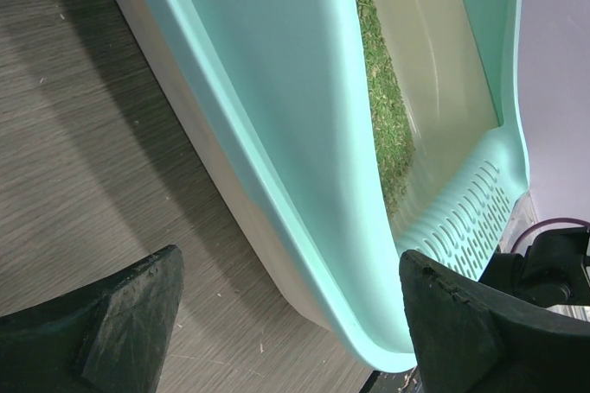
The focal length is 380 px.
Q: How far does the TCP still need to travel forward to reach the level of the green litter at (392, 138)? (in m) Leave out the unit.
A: 0.241
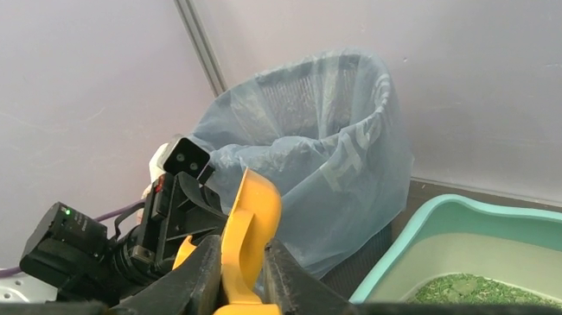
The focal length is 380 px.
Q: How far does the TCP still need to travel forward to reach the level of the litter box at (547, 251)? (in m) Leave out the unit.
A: 0.146
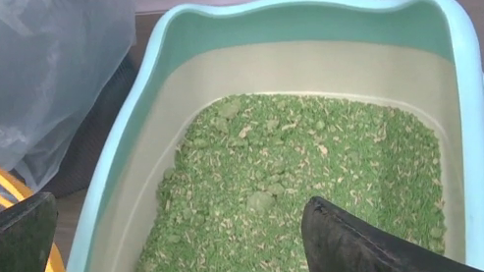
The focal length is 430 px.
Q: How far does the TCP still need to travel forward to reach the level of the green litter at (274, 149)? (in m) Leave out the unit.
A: 0.225
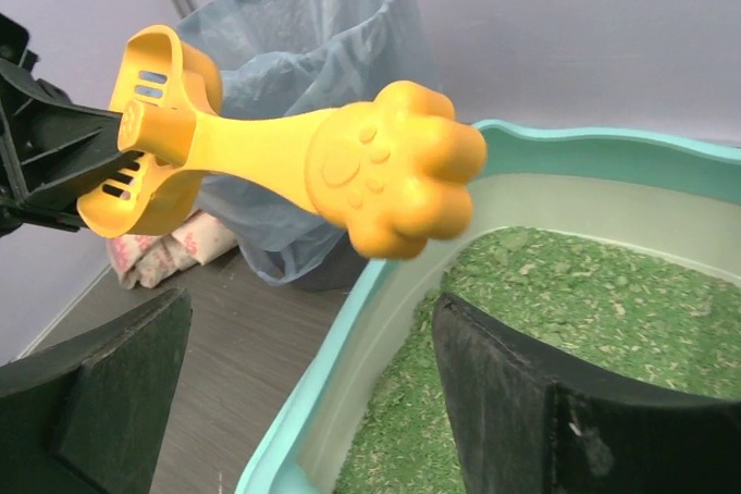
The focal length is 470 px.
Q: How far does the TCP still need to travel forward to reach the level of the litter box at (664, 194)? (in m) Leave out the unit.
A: 0.215
